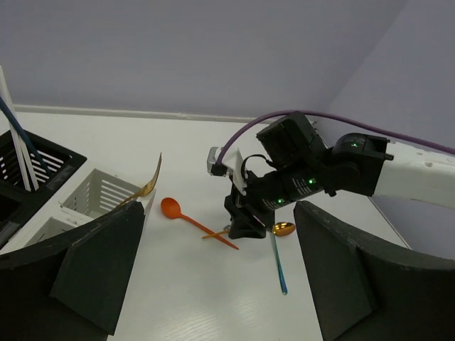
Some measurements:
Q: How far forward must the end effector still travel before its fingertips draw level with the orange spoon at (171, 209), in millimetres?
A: 203 millimetres.
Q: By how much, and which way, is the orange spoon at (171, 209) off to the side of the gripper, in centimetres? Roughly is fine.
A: Left by 10 centimetres.
